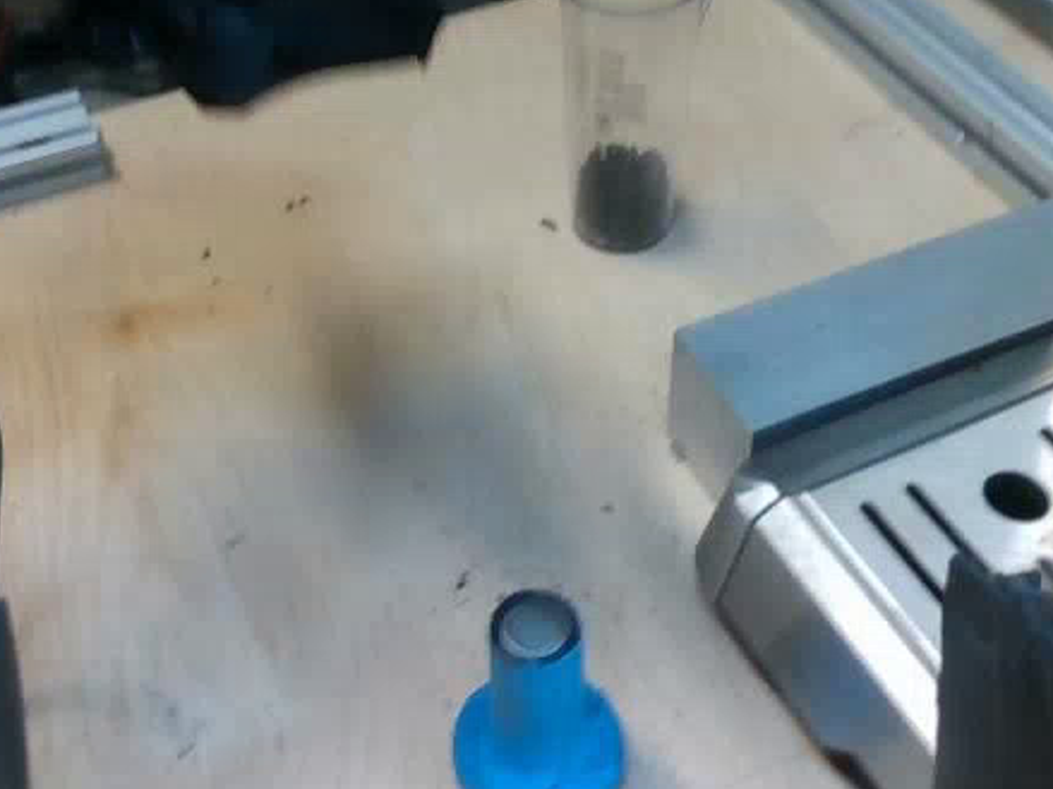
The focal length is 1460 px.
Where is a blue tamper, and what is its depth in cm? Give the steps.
Pixel: (538, 737)
Endpoints: (461, 714), (612, 714)
Apparent size = 612 − 461 = 151 px
True size ≈ 4.4 cm
Depth = focal length × true size ÷ apparent size = 1460 × 4.4 ÷ 151 = 42.5 cm
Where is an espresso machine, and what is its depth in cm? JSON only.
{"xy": [987, 399], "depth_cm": 45.0}
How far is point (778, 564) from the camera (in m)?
0.42
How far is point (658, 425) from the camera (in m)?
0.52
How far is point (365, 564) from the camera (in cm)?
48.5
